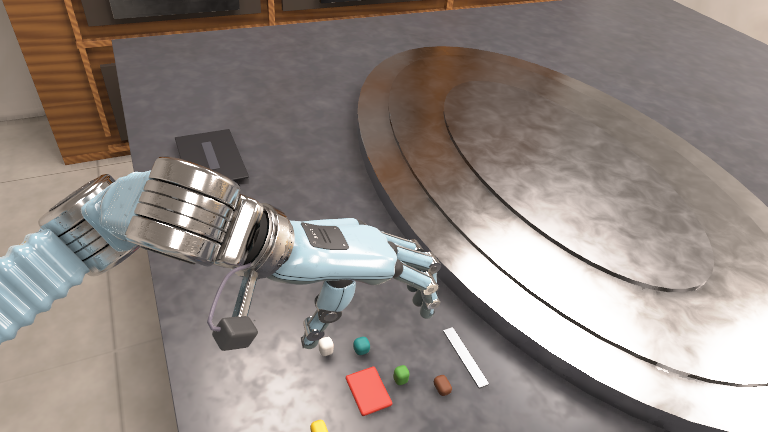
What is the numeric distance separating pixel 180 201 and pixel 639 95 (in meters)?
1.801

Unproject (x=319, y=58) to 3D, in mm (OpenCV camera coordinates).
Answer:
(-220, -537, 1821)

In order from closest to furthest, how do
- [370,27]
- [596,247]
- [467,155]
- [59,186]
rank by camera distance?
[596,247], [467,155], [370,27], [59,186]

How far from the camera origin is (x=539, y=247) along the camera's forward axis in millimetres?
1121

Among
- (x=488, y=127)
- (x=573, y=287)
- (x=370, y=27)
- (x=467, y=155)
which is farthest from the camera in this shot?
(x=370, y=27)

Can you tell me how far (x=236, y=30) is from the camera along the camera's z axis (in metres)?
1.935

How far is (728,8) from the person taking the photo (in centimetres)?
369.4

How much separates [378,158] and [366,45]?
0.766 m

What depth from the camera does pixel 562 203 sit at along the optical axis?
1.222 metres

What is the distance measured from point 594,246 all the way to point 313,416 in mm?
667

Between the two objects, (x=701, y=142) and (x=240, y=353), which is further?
(x=701, y=142)

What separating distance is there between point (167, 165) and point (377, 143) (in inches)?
40.11

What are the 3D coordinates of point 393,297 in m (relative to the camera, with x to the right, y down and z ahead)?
(0.019, 0.161, 1.057)

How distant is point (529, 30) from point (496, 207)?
49.42 inches

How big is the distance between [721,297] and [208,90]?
55.80 inches

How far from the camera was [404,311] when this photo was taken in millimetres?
1033

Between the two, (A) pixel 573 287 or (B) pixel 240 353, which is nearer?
(B) pixel 240 353

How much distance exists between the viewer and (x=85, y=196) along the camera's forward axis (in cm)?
58.2

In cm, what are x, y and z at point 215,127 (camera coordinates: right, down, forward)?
(-45.9, -24.1, 145.5)

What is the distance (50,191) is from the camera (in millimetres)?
2597

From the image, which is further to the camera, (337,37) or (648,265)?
(337,37)

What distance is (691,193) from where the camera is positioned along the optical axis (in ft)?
4.308

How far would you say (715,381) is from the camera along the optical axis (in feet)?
2.988
